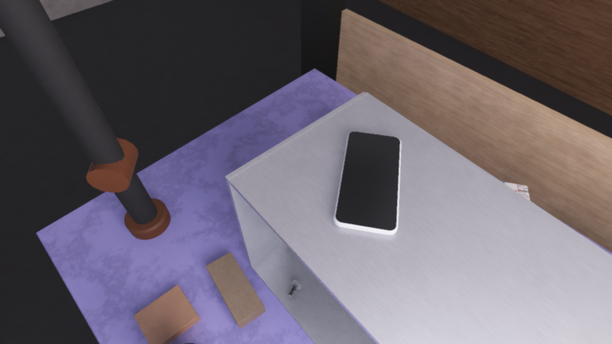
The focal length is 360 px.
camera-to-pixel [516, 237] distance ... 429mm.
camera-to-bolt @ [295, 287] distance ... 658mm.
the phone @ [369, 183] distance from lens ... 467mm.
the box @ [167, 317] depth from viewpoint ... 624mm.
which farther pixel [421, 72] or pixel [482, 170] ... Pixel [421, 72].
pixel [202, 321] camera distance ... 640mm.
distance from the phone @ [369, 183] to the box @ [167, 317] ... 427mm.
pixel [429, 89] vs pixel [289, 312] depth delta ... 337mm.
